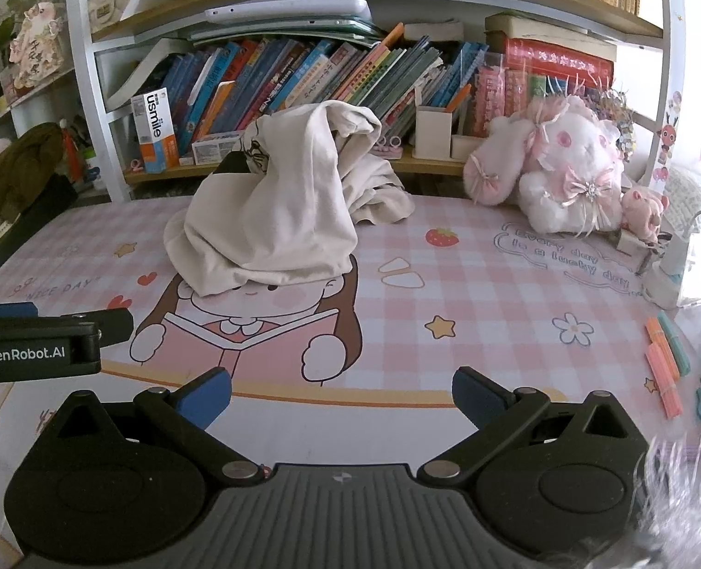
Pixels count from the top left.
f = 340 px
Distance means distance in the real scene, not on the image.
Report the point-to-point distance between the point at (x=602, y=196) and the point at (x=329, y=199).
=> approx 33.4cm
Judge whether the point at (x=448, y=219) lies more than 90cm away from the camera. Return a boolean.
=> false
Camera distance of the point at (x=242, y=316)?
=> I'd say 28.5cm.
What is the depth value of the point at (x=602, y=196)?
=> Around 33.1cm.
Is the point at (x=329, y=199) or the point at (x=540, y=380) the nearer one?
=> Closer: the point at (x=540, y=380)
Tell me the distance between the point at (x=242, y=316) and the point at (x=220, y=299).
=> It's about 3.4cm.
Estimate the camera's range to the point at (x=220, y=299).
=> 30.2cm from the camera.
